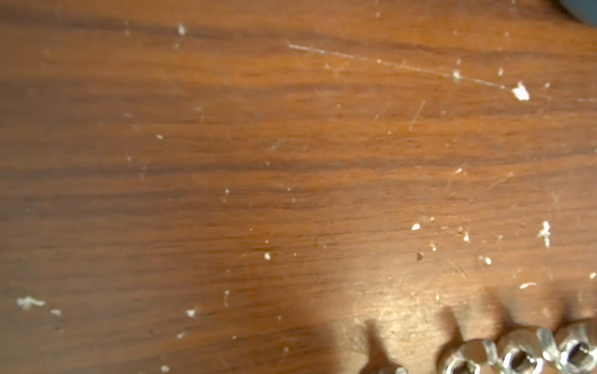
Q: How far is the desk near <231, 178> from where the picture was taken in centimetres? Digits only.
A: 9.3
Q: Based on this photo, what's the distance between point <43, 3> and the desk near <231, 178> in centimetres? Digits only.
A: 5.8
Q: 4 centimetres — is point <394, 53> closer than that to the camera?
A: No
Q: Give the depth of point <43, 3> relative to the camera. I need it in centimetres. Digits only.
A: 8.8
Q: How far is point <106, 163> from me, looking through this camera in centimetres? Digits only.
A: 9.1
